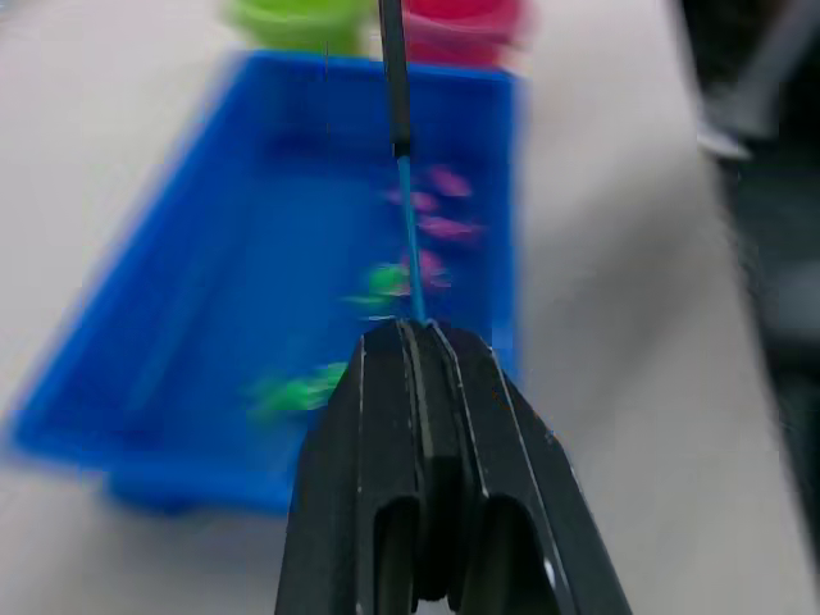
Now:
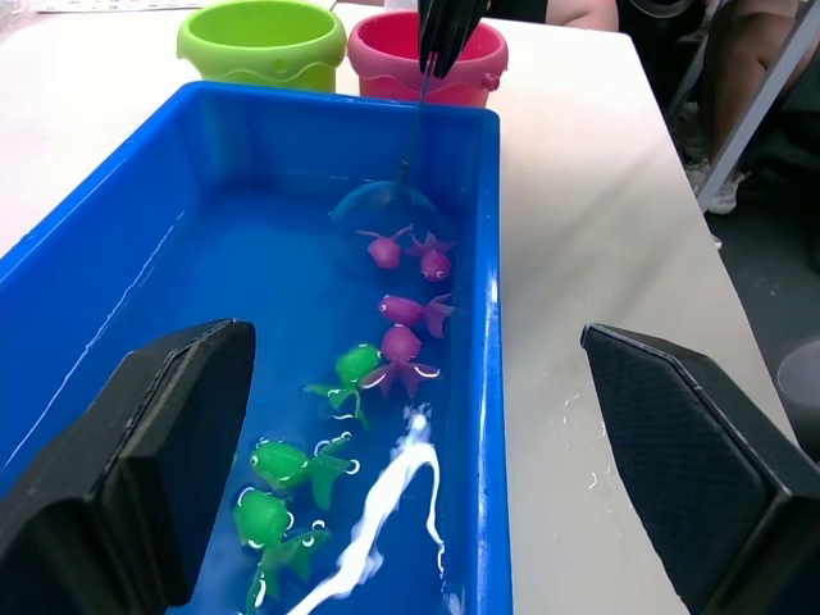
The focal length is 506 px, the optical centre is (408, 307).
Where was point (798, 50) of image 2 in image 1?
out of view
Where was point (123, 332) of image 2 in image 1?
[204, 284]
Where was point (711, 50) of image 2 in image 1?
out of view
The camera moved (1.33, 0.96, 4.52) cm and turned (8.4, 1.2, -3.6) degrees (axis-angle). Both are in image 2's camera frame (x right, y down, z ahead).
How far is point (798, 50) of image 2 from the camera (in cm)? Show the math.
In image 1: out of view, so can't triangulate
Estimated depth ≈ 86.7 cm
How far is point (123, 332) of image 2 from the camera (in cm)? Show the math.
In image 1: (204, 284)
Lens distortion: small
Corrected for the turn = (204, 284) rotated by (-8.4, -1.2, 3.6) degrees = (191, 345)
Parallax in x = 191 - 123 = 68 px
Pixels from centre = 191 - 408 = -217 px
Depth = (focal length · move right - pixels from centre · move ahead) / parallax = (506 · 1.33 - (-217) · 4.52) / 68 = (672.98 - (-980.84)) / 68 = 1653.82 / 68 = 24.3 cm
